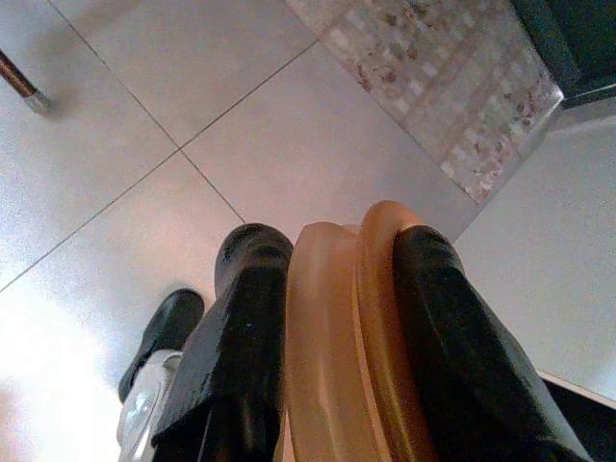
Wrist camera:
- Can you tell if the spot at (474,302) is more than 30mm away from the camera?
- yep
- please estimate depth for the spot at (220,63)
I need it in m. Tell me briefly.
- The z-distance from the camera to the spot at (220,63) is 0.645m.
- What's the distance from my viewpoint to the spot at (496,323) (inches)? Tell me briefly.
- From where the picture was taken, the spot at (496,323) is about 2.5in away.
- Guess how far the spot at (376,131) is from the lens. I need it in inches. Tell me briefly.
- The camera sees the spot at (376,131) at a depth of 29.6in.
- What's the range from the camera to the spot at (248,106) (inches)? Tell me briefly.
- The estimated depth of the spot at (248,106) from the camera is 26.1in.
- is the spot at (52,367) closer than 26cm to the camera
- nope
